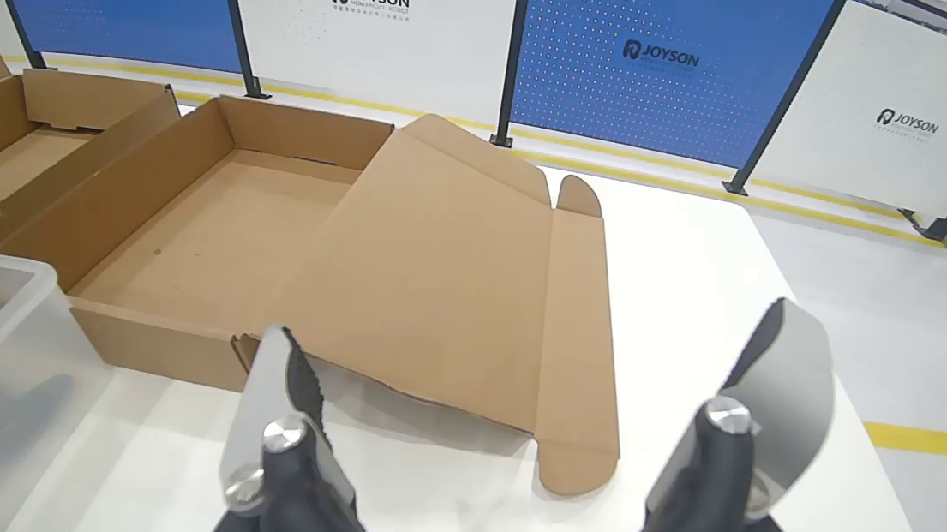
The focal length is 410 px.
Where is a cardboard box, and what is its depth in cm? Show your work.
Position in the image: (417, 258)
Edges: (81, 183), (610, 337)
Size in pixels = √((610 − 81)² + (337 − 183)²) = 551 px
Real size ≈ 48.5 cm
Distance = focal length × real size ÷ size in pixels = 410 × 48.5 ÷ 551 = 36.1 cm
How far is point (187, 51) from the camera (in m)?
2.238
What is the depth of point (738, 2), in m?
1.871
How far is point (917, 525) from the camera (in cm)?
117.3
